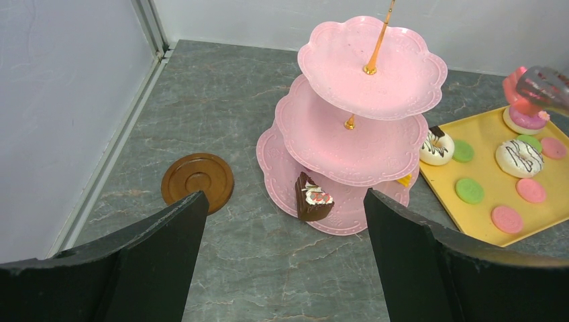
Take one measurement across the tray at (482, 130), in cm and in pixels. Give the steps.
Actual span: about 23.6 cm
Opposite edges: (474, 116), (526, 237)
Apparent span = sqrt((526 - 474)^2 + (237 - 116)^2) = 132 px
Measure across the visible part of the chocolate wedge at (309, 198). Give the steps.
Actual span: about 4.9 cm
Opposite edges: (297, 213), (320, 187)
Apparent span = sqrt((320 - 297)^2 + (213 - 187)^2) = 35 px
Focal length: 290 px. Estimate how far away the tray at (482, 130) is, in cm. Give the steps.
Distance from the camera = focal length * actual span / apparent span = 290 * 23.6 / 132 = 51.8 cm
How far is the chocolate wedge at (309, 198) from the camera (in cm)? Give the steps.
Distance from the camera = focal length * actual span / apparent span = 290 * 4.9 / 35 = 40.6 cm
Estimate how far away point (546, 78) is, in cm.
38.8
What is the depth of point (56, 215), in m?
0.447
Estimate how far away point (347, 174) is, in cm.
35.7
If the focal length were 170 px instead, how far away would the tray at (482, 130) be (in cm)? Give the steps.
Distance from the camera = focal length * actual span / apparent span = 170 * 23.6 / 132 = 30.4 cm
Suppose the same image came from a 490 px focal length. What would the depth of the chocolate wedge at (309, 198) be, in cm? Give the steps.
Distance from the camera = focal length * actual span / apparent span = 490 * 4.9 / 35 = 68.6 cm
